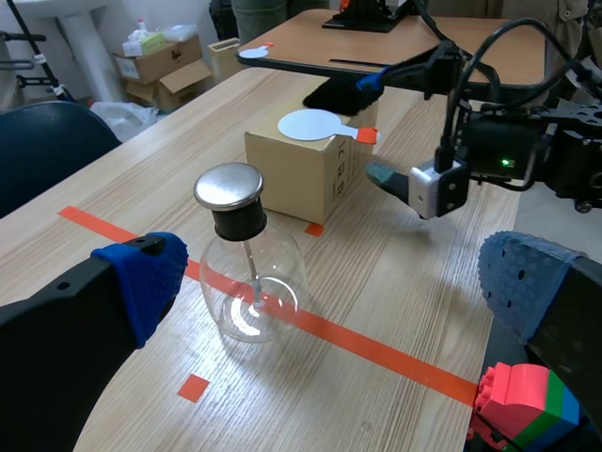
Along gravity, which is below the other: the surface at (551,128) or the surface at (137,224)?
The surface at (137,224).
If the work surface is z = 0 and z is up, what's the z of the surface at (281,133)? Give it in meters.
0.103 metres.
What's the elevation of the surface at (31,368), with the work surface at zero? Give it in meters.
0.246 metres.
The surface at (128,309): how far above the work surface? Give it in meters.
0.233 metres.
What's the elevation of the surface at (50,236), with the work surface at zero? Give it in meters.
0.000 metres.
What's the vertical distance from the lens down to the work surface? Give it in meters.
0.306 metres.
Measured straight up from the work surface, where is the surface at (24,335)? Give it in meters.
0.252 metres.
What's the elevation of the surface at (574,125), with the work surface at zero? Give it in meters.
0.156 metres.
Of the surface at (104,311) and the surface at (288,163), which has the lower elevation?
The surface at (288,163).
